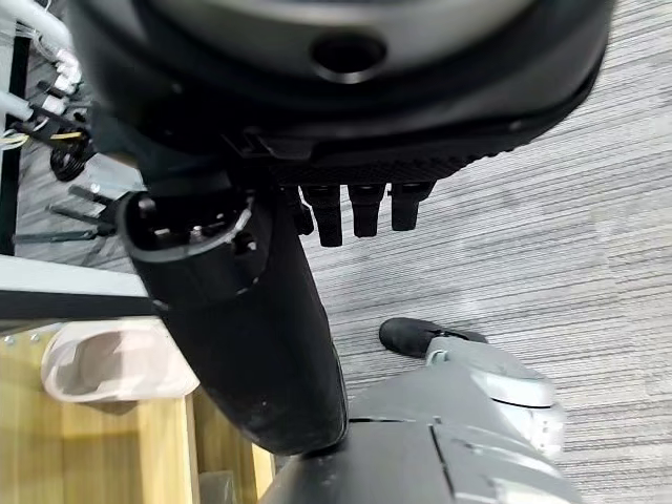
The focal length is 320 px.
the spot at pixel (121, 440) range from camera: 15 in
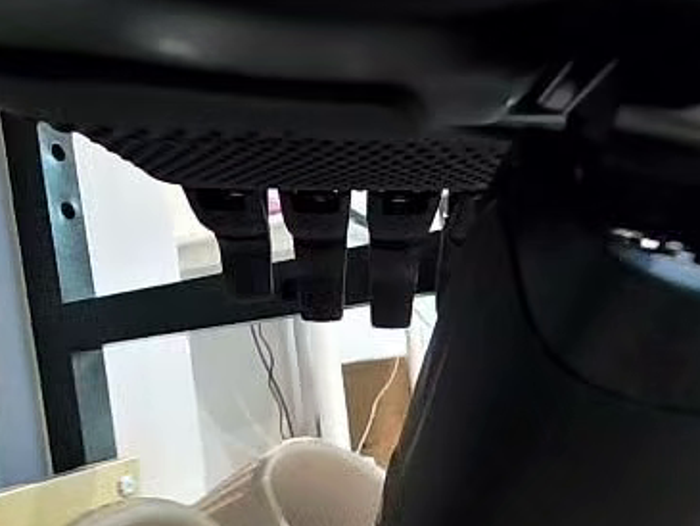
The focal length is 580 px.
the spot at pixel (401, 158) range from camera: 3 in
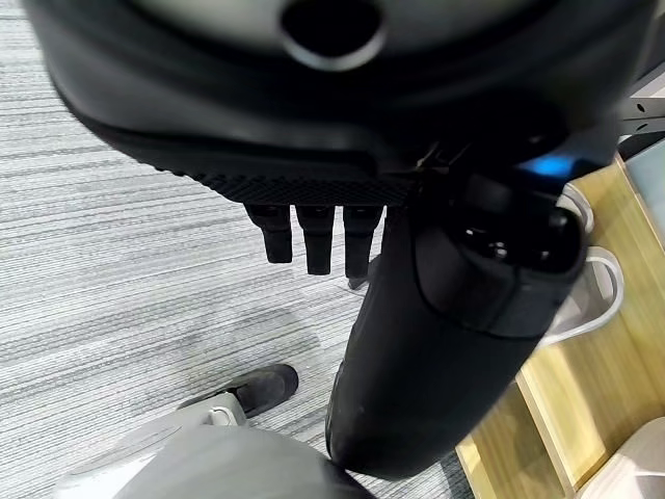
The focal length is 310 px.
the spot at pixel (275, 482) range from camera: 3 in
